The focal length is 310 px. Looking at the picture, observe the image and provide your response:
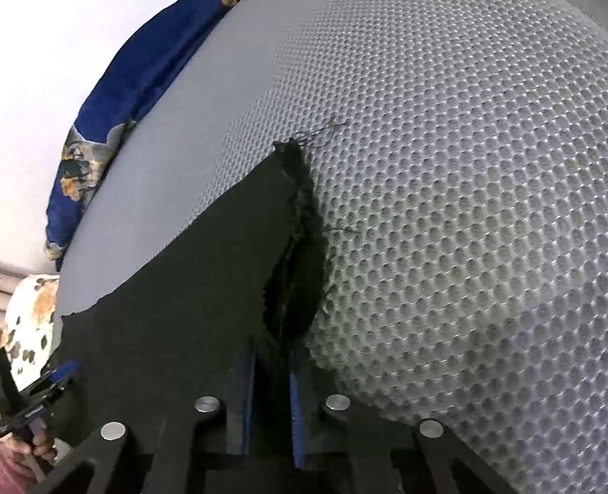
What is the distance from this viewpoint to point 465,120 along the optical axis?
0.097 metres

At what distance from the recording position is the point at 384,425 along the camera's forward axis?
6.5cm

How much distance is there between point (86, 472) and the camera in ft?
0.138

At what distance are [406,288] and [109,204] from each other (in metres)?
0.494

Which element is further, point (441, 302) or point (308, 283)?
point (308, 283)

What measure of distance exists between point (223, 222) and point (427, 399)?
0.440 ft

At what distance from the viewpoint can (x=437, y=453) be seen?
0.055m

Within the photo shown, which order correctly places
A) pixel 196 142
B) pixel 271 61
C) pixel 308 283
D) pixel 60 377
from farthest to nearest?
pixel 60 377 → pixel 196 142 → pixel 271 61 → pixel 308 283

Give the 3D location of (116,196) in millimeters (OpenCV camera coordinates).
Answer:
(-291, -84, 411)

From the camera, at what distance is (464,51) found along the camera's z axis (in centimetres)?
10.2

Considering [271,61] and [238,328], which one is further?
[271,61]

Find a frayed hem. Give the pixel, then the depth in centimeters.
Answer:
(300,237), 12.6 centimeters

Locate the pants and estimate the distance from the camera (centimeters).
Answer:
(191, 287), 17.4 centimeters

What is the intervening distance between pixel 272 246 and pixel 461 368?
9.2cm

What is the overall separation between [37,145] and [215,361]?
76.8cm

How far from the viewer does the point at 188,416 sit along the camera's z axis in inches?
2.56

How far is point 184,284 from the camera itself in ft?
0.588

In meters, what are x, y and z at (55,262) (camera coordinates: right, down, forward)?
(-0.833, 0.040, 0.787)

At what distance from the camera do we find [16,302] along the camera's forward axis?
29.94 inches

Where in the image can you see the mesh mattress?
[493,226]
